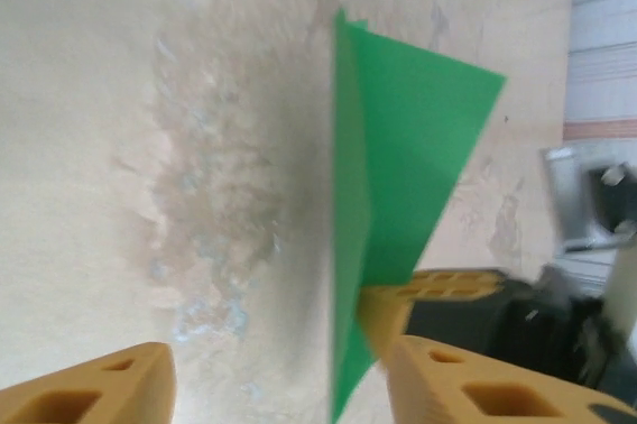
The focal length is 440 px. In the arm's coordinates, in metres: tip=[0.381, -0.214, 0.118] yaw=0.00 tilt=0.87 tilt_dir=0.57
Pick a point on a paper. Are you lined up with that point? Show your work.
Paper: pixel (414, 106)
Spot straight below the gripper: (86, 281)
Gap right in the image: about 0.117 m
Gap up in the image: about 0.073 m
Image right, in the arm's axes = (cos(yaw), sin(yaw)) = (cos(0.00), sin(0.00)) = (1.000, 0.000)
Image up, in the arm's axes = (-sin(yaw), cos(yaw)) = (0.000, 1.000)
Move = gap right * image right + gap up * image up = 0.117 * (1.000, 0.000) + 0.073 * (0.000, 1.000) = (0.117, 0.073) m
Target = tip + move = (0.381, -0.214) + (0.117, 0.073) = (0.498, -0.141) m
Length of the move = sqrt(0.117^2 + 0.073^2) = 0.138 m
Lined up (within 0.02 m)? 0.138 >= 0.02, so no
